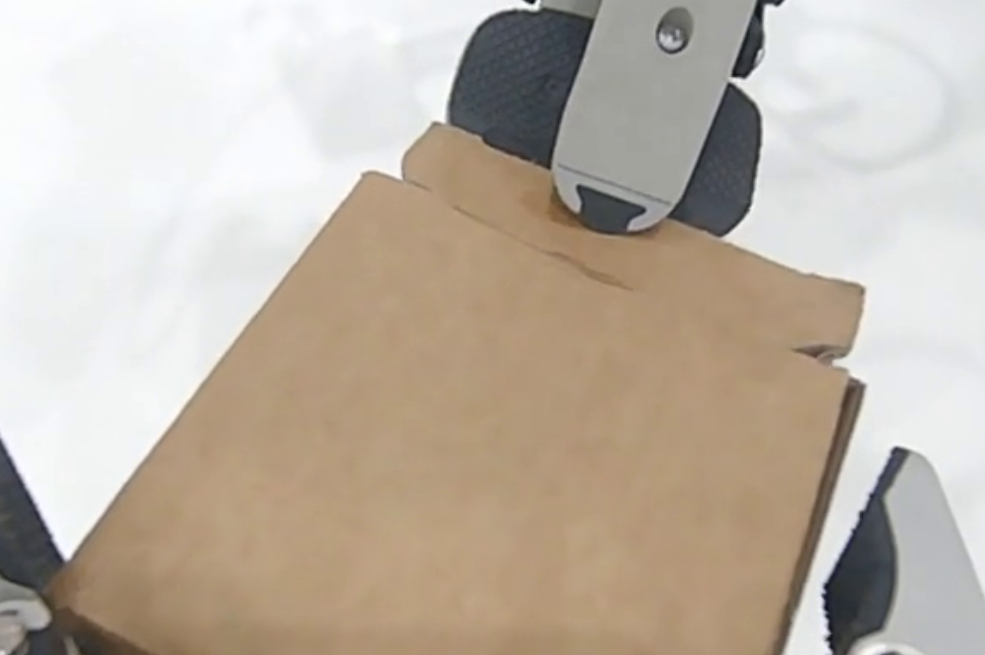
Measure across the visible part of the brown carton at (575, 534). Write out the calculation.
Physical span ≈ 8.2 cm
Opposite edges: (229, 348), (785, 647)
Apparent span = √((785 - 229)² + (647 - 348)²) = 631 px
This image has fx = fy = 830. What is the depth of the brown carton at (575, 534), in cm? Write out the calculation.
Depth = focal length · physical span / apparent span = 830 · 8.2 / 631 = 10.8 cm
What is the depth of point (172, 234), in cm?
22.6
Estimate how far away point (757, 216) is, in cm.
23.9
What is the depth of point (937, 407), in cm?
21.1
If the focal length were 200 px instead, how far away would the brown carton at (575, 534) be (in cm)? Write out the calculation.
Depth = focal length · physical span / apparent span = 200 · 8.2 / 631 = 2.6 cm
